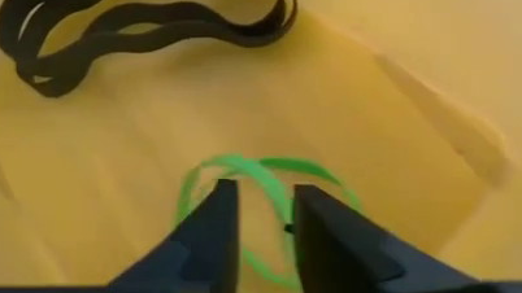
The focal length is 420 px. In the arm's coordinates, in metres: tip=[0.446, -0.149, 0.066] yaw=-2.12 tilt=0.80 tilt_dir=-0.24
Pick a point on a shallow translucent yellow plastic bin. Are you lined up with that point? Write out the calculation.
Shallow translucent yellow plastic bin: at (446, 82)
Where the gripper would land if lowered vertically: (306, 230)
Gap right in the picture ≈ 0.059 m
Gap up in the picture ≈ 0.056 m
Picture right, in the arm's axes = (cos(yaw), sin(yaw)) = (cos(-2.12), sin(-2.12)) = (-0.522, -0.853)
Picture up, in the arm's axes = (-sin(yaw), cos(yaw)) = (0.853, -0.522)
Move = gap right * picture right + gap up * picture up = 0.059 * (-0.522, -0.853) + 0.056 * (0.853, -0.522) = (0.017, -0.080) m
Target = tip + move = (0.446, -0.149) + (0.017, -0.080) = (0.463, -0.229) m
Length of the move = sqrt(0.017^2 + (-0.080)^2) = 0.082 m
Lined up (within 0.02 m)? 0.082 >= 0.02, so no
